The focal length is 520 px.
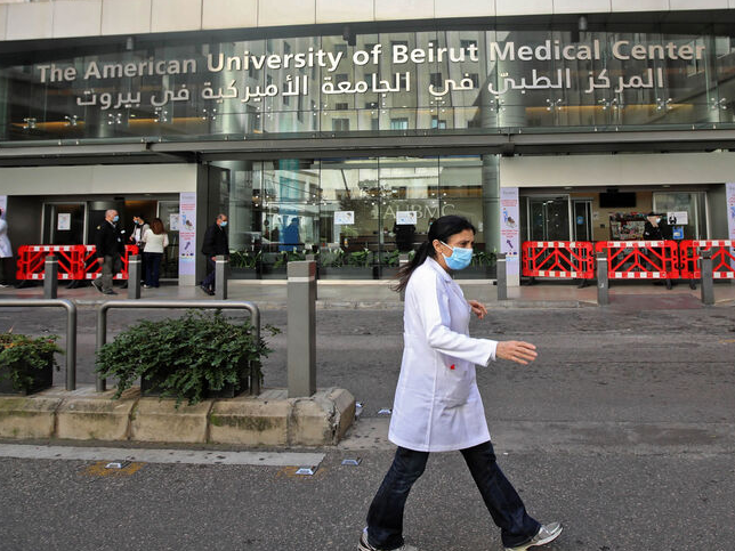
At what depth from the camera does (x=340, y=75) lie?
1822 cm

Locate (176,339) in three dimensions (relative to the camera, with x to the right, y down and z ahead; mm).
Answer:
(-1441, 484, 4039)

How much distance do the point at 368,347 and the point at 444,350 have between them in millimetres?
5314

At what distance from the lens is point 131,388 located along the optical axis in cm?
436

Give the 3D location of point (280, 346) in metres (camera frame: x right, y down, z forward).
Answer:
(-1.26, 1.03, 7.72)

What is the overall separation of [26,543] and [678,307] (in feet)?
38.0

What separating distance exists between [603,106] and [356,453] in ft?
55.3

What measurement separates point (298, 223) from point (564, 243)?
29.6 feet

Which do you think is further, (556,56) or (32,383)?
(556,56)

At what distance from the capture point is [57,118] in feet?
63.3

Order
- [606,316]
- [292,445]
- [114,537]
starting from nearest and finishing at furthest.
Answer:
[114,537] → [292,445] → [606,316]

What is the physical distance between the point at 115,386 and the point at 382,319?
6.23m

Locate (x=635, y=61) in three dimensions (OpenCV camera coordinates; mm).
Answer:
(8827, -7068, 16923)

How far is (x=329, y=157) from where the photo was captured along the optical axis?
1729cm

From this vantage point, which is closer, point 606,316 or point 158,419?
point 158,419

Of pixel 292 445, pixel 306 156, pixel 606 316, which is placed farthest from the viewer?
pixel 306 156

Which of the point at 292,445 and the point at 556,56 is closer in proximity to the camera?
the point at 292,445

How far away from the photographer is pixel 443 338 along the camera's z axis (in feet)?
7.39

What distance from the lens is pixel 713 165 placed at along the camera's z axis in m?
15.4

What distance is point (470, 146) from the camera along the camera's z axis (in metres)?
15.3

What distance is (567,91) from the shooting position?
674 inches

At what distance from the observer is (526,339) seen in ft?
26.0

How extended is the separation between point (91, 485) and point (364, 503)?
1.67m
